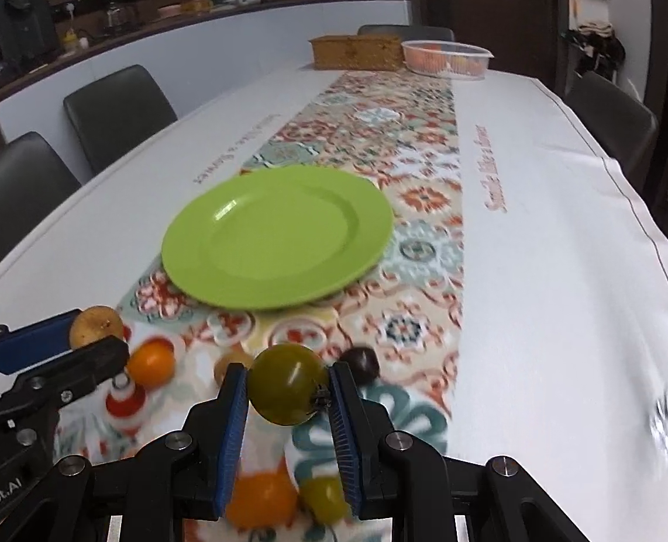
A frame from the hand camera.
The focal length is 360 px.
depth of the plate at column 275, row 238 -> Somewhere near 338 millimetres.
If you measured straight from the tan fruit at column 96, row 326 to pixel column 535, row 434 with a ruler, what would you get? -> Best guess: 254 millimetres.
How far is the olive-green tomato at column 288, row 385 from me, looking through this camera? -> 109 millimetres, roughly.
Give me the range from the camera to pixel column 283, row 321. -> About 268 millimetres.
Tell me how far into the scene the tan fruit at column 96, row 326 sits, measured from the camera. -> 134 millimetres, roughly.
How far does the orange fruit at column 150, row 364 lie from the point of view of this shot? -> 216 millimetres or so.
Tell me the distance between the olive-green tomato at column 288, row 385 and pixel column 213, row 504. -> They're about 50 millimetres apart.
Range to pixel column 589, row 338? -> 234 millimetres, roughly.
